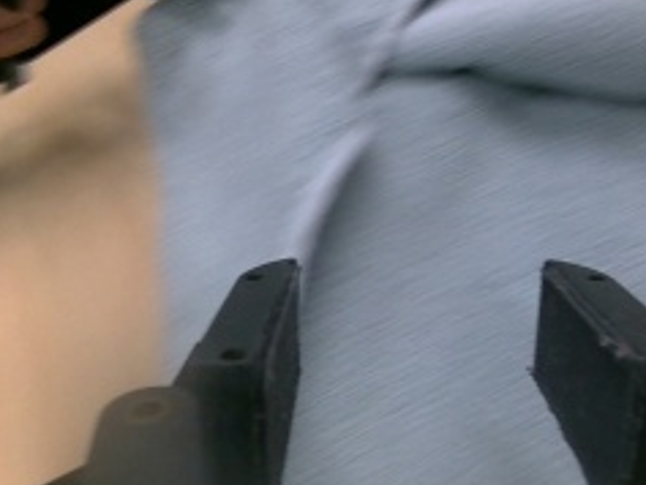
<question>camera to the surface at (66,390) distance pls
(A) 239 millimetres
(B) 118 millimetres</question>
<answer>A</answer>
<question>Determine whether the surface at (448,295) is located at a distance greater than 300 millimetres from the camera.
(A) Yes
(B) No</question>
<answer>B</answer>
<question>Quick one: depth of the surface at (219,404)?
(A) 36 millimetres
(B) 18 millimetres
(C) 9 millimetres
(D) 72 millimetres</question>
<answer>D</answer>
<question>Report the depth value at the surface at (437,287).
(A) 198 millimetres
(B) 95 millimetres
(C) 46 millimetres</question>
<answer>A</answer>
<question>Tell me how far into the scene the surface at (9,331) sits, measured from the camera.
(A) 276 millimetres
(B) 191 millimetres
(C) 401 millimetres</question>
<answer>A</answer>
<question>Depth check: which is nearer the camera, the surface at (590,123) or the surface at (200,410)?
(A) the surface at (590,123)
(B) the surface at (200,410)</question>
<answer>B</answer>
